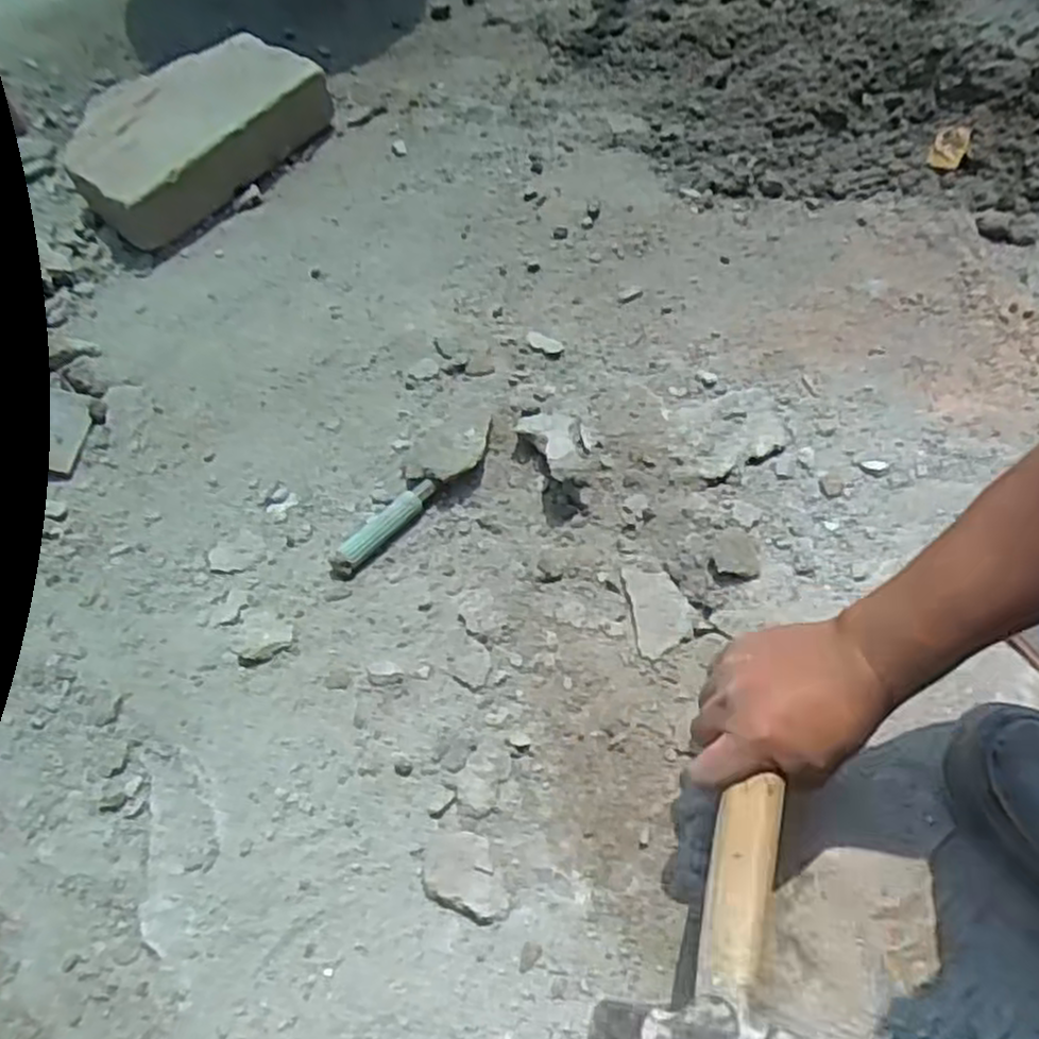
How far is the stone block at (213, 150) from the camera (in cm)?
100.2
